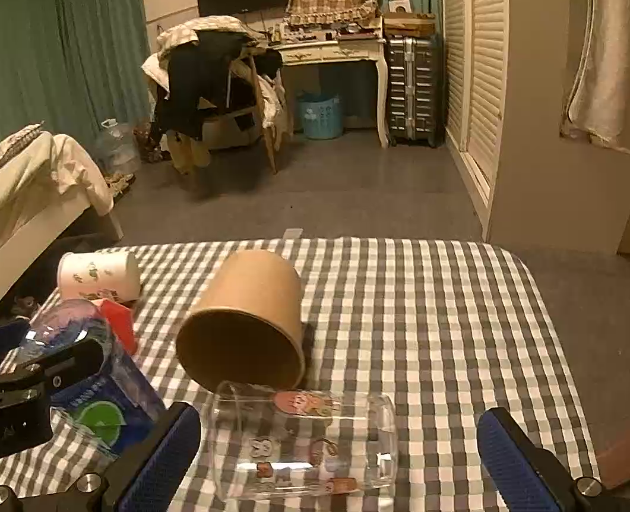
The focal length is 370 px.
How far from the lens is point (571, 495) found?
52 millimetres

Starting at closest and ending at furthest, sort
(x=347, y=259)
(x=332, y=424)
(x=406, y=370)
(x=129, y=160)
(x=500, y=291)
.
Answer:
(x=332, y=424) < (x=406, y=370) < (x=500, y=291) < (x=347, y=259) < (x=129, y=160)

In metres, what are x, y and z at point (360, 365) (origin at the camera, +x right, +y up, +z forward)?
(0.035, -0.084, 0.271)

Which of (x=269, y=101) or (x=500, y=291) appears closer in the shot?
(x=500, y=291)

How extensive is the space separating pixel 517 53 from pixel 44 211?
1729mm

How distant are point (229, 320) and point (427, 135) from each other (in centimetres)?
219.6

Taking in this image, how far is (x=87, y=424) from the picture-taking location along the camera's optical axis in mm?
168

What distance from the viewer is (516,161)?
1.053m

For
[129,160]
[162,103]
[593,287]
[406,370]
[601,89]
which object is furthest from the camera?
[129,160]

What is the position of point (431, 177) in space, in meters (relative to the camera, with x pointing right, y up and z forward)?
(0.599, 0.419, 1.817)

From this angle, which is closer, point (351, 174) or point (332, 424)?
point (332, 424)

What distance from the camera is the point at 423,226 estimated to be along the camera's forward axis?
56.54 inches

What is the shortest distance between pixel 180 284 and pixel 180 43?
1.438 metres

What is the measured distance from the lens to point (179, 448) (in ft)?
0.286

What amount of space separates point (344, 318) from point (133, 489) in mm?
261

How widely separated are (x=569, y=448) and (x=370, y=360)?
0.168 metres

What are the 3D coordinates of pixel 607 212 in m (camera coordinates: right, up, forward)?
(1.085, 0.209, 1.049)

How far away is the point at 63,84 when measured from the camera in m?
2.586

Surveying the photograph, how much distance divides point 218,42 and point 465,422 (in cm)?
167.5

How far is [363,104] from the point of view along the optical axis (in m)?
2.412

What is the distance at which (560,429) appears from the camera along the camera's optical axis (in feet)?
0.636

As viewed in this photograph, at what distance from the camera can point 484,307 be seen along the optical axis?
30.5 cm

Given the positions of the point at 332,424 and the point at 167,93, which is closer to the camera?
the point at 332,424
